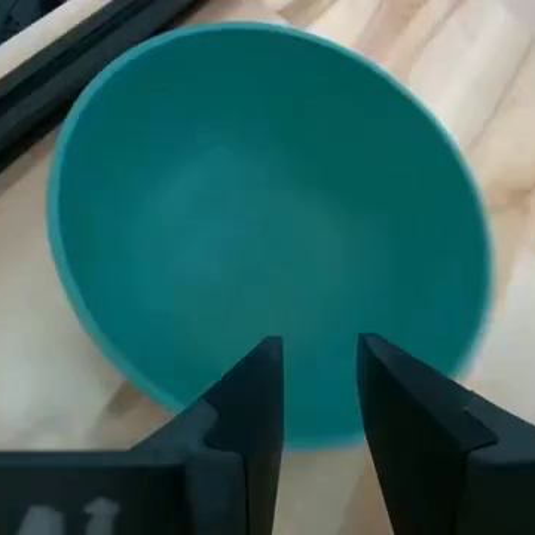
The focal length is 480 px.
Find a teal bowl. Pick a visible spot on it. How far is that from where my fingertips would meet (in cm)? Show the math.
Where the fingertips would meet: pixel (318, 356), depth ≈ 11.0 cm
Teal bowl: pixel (266, 213), depth ≈ 21.9 cm
Forward = object depth - fingertip depth = 21.9 - 11.0 = 10.9 cm
Right of the fingertips ≈ -1.3 cm
Down from the fingertips ≈ -4.6 cm
Straight-line distance = √(forward² + right² + down²) = √(10.9² + (-1.3)² + (-4.6)²) = 11.9 cm
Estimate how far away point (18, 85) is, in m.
0.200
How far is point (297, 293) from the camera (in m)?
0.214
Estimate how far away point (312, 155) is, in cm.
21.4
